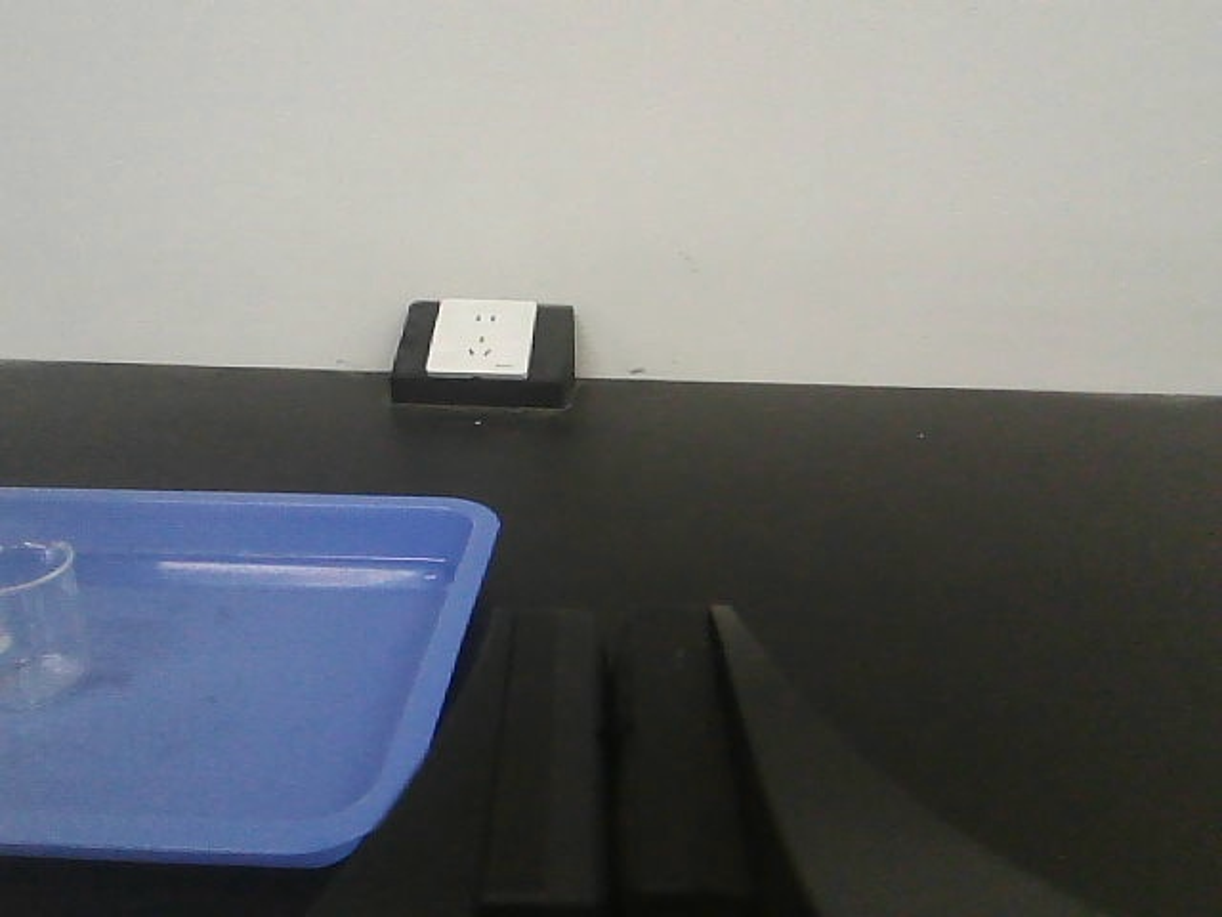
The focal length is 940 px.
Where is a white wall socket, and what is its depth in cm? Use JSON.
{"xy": [482, 335], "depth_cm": 80.5}
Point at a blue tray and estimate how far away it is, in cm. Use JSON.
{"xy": [249, 721], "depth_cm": 39.8}
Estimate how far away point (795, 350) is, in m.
0.844
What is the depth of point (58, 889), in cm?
31.1
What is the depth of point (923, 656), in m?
0.446
